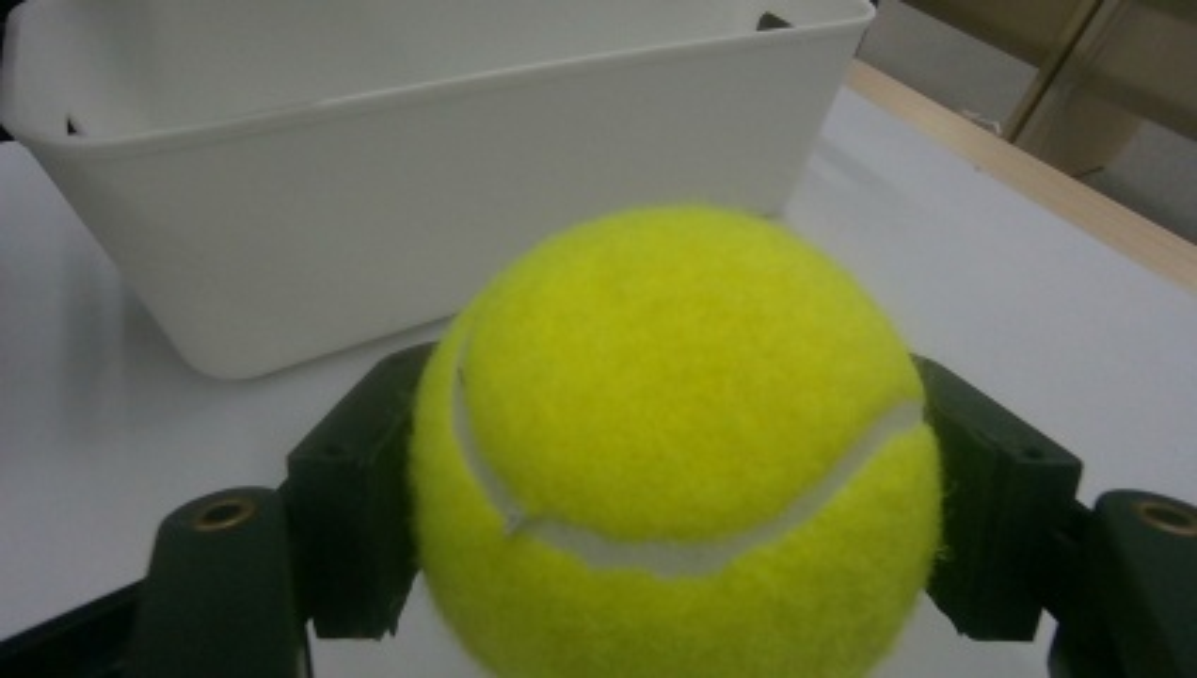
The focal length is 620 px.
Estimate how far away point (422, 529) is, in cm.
7.3
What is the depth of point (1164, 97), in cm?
125.2
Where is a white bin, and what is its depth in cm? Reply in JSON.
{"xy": [424, 213], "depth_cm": 19.1}
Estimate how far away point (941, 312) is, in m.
0.265
